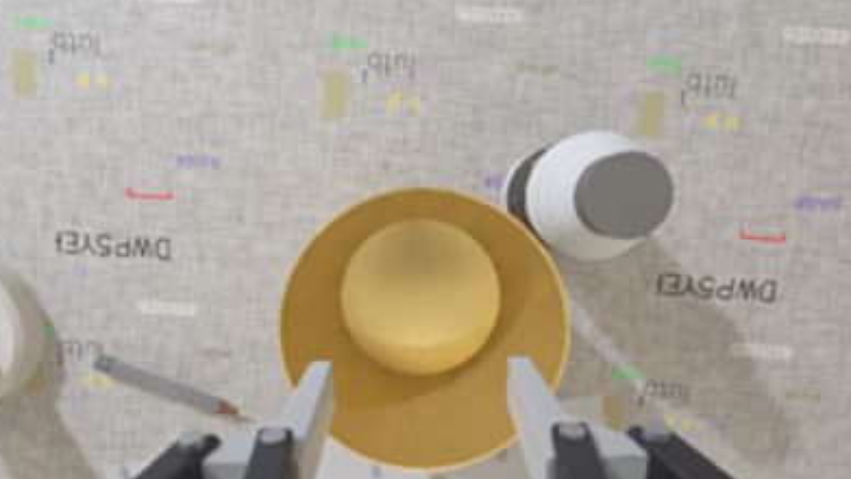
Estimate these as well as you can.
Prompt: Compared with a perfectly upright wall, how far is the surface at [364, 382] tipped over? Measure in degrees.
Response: 11°

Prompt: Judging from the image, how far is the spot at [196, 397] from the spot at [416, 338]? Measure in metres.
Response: 0.128m

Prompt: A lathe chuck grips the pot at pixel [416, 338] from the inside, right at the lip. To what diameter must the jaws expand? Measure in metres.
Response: 0.116m

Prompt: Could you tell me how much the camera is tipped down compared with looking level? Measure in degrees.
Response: 86°

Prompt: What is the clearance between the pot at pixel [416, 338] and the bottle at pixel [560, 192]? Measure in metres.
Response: 0.005m

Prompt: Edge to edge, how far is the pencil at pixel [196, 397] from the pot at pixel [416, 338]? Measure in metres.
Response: 0.074m

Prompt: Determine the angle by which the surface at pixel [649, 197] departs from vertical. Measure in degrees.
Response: 90°

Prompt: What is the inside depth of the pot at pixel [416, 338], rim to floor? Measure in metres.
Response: 0.079m

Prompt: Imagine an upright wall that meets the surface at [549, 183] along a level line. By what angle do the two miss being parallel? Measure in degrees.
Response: 30°

